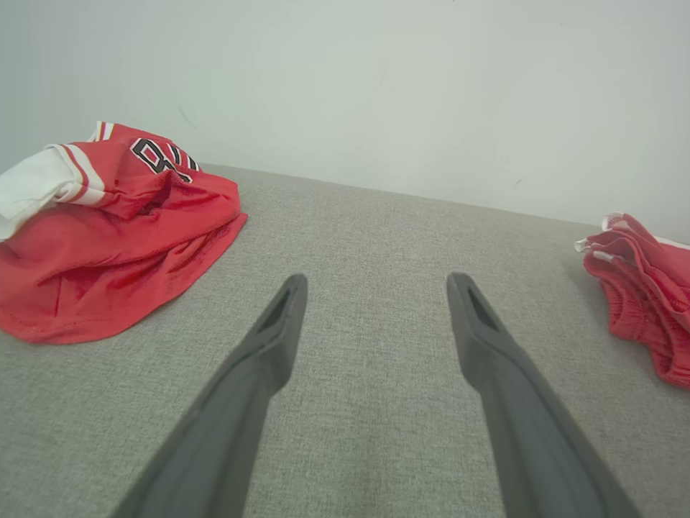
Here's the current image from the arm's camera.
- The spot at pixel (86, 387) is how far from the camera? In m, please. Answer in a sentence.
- The spot at pixel (86, 387) is at a depth of 0.187 m.
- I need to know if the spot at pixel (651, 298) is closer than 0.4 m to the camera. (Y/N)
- Y
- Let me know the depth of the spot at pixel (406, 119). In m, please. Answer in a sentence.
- Measured from the camera, the spot at pixel (406, 119) is 0.575 m away.
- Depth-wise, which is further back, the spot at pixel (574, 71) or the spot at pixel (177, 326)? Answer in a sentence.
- Comparing the spot at pixel (574, 71) with the spot at pixel (177, 326), the object at greater depth is the spot at pixel (574, 71).
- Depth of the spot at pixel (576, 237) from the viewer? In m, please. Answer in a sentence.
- The spot at pixel (576, 237) has a depth from the camera of 0.399 m.
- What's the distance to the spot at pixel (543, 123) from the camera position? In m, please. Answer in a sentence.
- The scene depth at the spot at pixel (543, 123) is 0.554 m.
